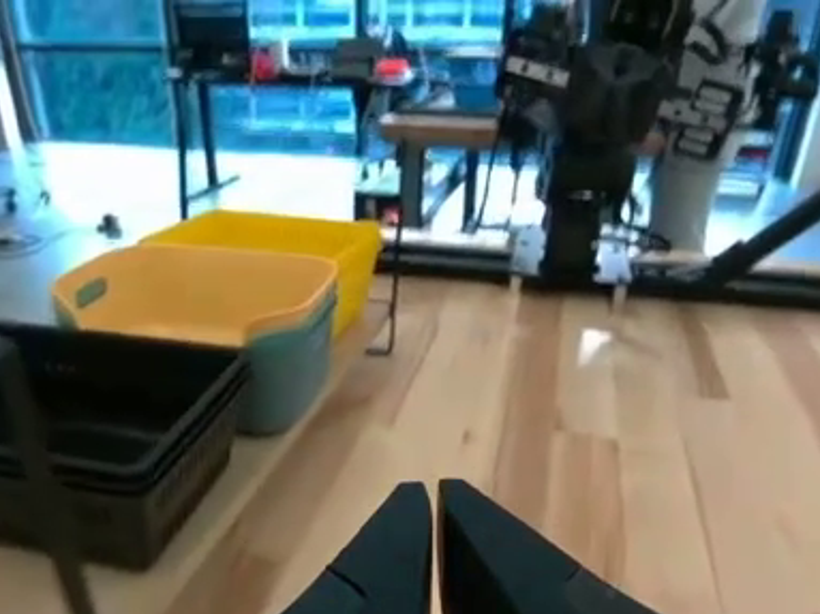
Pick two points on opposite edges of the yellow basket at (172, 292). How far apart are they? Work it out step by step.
True size ≈ 15.9 cm
Edges: (54, 286), (323, 303)
Size in the image = sqrt((323 - 54)^2 + (303 - 286)^2) = 270 px
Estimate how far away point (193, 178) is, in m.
4.66
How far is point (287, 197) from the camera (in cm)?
420.4
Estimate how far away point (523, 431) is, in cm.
49.8
